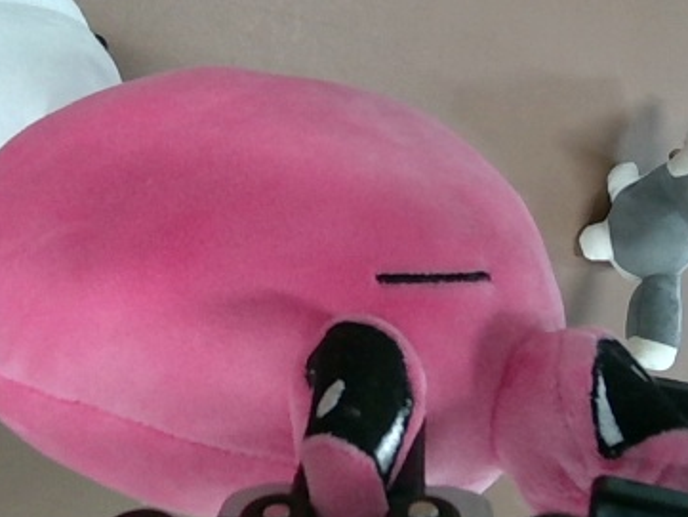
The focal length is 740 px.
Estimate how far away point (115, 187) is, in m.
0.171
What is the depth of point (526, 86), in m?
0.680
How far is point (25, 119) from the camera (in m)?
0.283
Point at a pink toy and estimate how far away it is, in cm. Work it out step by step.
Position in the image: (223, 275)
Endpoints: (128, 491), (517, 197)
Span in the image = √((517 − 128)² + (491 − 197)²) = 488 px
Physical span ≈ 11.5 cm
Distance from the camera = focal length × physical span / span in the image = 740 × 11.5 / 488 = 17.4 cm
